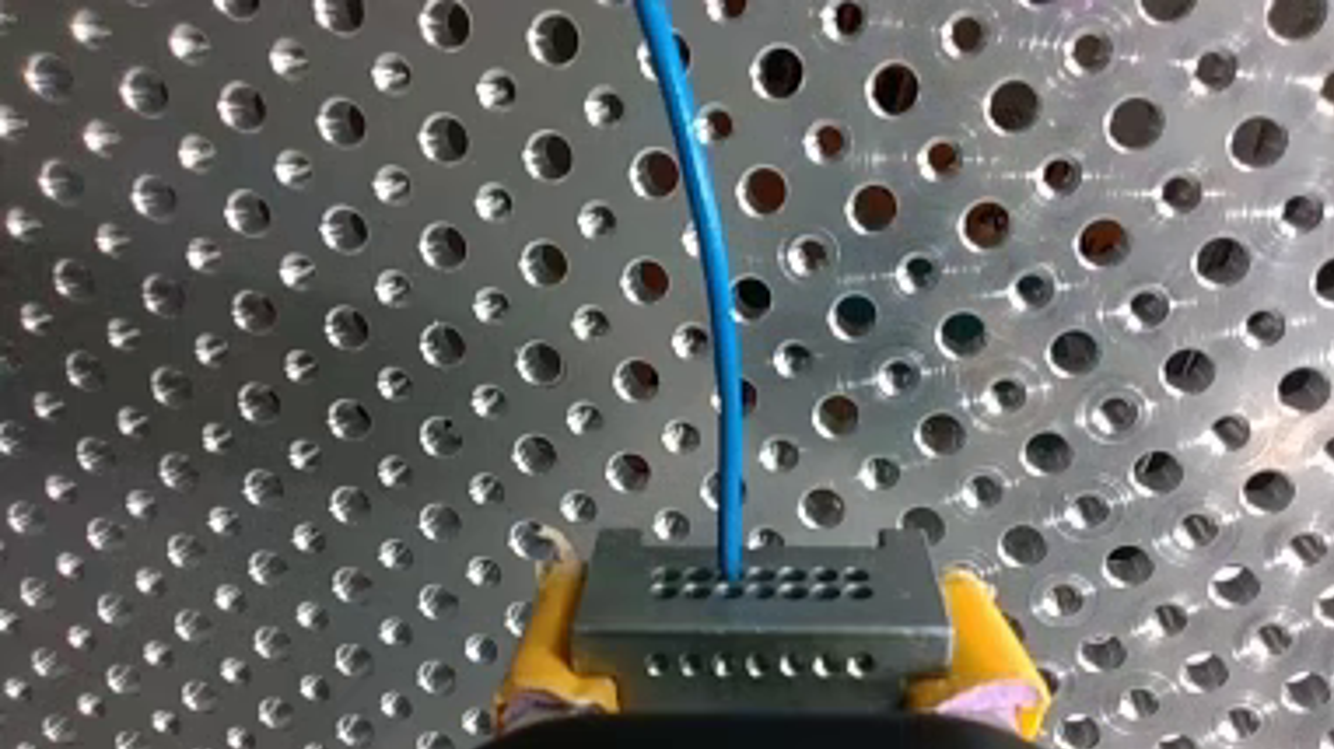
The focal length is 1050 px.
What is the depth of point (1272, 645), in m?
0.208
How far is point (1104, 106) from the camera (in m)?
0.176
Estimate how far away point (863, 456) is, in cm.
20.6
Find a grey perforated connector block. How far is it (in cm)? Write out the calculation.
Location: (807, 638)
Opposite edges: (575, 621), (947, 621)
Size in pixels = 947 - 575 = 372 px
Actual size: about 4.0 cm
Depth = focal length * actual size / size in pixels = 1050 * 4.0 / 372 = 11.3 cm
